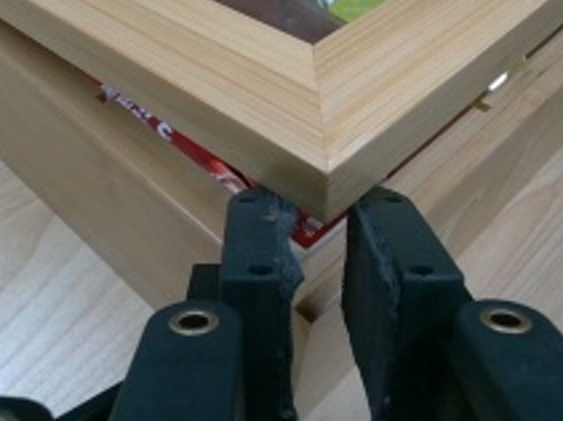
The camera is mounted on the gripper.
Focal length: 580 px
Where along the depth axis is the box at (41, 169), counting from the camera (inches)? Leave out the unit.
7.6
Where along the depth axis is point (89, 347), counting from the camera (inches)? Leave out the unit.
7.2
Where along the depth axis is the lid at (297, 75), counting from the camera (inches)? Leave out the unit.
3.9
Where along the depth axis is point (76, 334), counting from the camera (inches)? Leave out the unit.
7.3
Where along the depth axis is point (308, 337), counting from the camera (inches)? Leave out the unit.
4.1
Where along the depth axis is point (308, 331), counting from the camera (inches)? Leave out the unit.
4.1
